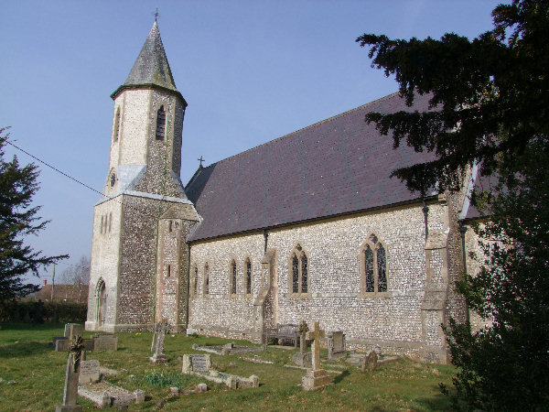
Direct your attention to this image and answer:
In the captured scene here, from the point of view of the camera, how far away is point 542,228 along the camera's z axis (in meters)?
4.70

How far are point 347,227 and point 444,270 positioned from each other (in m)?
4.34

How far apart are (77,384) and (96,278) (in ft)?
61.2

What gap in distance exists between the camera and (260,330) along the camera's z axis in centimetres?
1912

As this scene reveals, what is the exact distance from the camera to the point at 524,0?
496cm

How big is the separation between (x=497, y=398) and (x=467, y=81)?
136 inches

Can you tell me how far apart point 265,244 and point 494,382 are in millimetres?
16325

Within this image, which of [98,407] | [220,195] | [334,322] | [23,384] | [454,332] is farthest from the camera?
[220,195]

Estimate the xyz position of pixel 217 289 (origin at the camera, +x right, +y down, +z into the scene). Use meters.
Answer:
(-2.99, 4.37, 23.23)

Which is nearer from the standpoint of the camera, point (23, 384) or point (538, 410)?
point (538, 410)

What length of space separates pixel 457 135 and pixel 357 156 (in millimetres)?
14033

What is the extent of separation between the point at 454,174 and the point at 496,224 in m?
1.02

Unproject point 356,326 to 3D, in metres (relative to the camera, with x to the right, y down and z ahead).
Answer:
(2.99, 4.40, 16.27)

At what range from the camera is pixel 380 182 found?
17125mm

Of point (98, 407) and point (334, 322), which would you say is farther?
point (334, 322)

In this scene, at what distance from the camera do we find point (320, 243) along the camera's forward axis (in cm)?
1817

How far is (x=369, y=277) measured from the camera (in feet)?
53.8

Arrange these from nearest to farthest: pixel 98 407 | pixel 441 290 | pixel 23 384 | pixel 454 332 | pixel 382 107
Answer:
1. pixel 454 332
2. pixel 98 407
3. pixel 23 384
4. pixel 441 290
5. pixel 382 107

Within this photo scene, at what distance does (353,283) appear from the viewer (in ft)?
54.6

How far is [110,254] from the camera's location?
80.9 feet

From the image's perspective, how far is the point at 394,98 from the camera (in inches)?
789

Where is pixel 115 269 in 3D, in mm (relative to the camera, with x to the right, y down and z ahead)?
(-8522, 3414, 23891)

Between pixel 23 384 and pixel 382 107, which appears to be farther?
pixel 382 107
